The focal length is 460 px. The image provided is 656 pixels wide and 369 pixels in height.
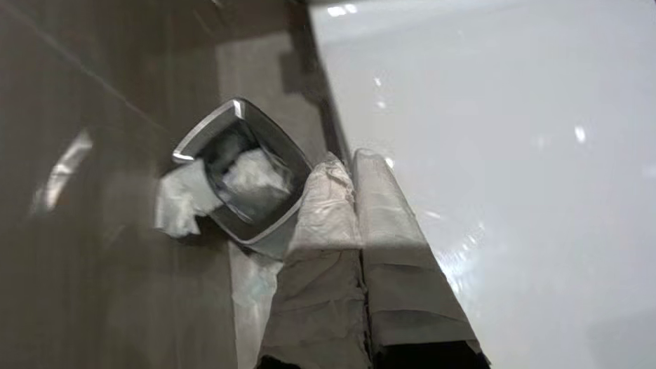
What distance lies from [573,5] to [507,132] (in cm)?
18.5

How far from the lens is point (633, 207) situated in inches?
19.75

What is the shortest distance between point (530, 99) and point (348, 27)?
0.243m

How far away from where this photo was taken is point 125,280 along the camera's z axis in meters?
0.575

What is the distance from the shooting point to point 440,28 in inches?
22.71

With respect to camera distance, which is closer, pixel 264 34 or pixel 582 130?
pixel 582 130

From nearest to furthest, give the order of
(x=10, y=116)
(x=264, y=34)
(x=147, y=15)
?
(x=10, y=116)
(x=147, y=15)
(x=264, y=34)

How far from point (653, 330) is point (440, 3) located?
0.444 m

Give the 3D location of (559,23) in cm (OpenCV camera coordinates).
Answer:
(27.5, -19.2, 56.1)

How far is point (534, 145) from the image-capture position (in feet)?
1.725

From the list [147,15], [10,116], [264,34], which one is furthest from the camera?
[264,34]

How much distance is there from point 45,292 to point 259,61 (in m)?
0.813

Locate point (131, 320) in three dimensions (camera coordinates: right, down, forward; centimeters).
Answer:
(-25.8, 17.9, 57.9)

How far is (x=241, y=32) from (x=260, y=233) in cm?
58.6

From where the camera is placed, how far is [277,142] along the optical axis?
29.35 inches

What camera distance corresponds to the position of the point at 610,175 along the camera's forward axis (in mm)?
511

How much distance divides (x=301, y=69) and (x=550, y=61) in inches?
26.42

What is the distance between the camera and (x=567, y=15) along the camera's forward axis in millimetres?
563

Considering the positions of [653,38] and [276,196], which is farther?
[276,196]

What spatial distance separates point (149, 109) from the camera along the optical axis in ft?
2.297

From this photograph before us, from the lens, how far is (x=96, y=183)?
537 mm

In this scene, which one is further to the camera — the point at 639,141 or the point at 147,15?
the point at 147,15

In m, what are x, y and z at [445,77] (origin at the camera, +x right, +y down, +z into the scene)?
(0.138, -0.128, 0.555)
